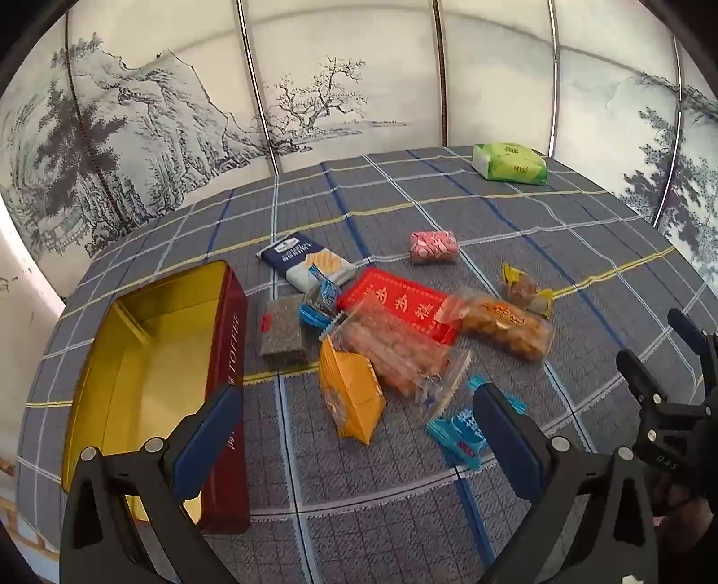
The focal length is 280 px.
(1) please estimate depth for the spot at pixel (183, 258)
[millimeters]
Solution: About 364 millimeters.
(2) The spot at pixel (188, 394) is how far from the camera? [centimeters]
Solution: About 20.3 centimeters.
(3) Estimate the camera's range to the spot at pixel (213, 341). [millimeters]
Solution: About 183 millimeters.
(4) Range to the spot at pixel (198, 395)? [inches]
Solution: About 7.9 inches.
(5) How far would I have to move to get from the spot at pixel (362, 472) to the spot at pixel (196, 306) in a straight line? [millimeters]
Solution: About 247 millimeters.
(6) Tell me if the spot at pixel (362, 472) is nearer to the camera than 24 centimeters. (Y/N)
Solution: Y.
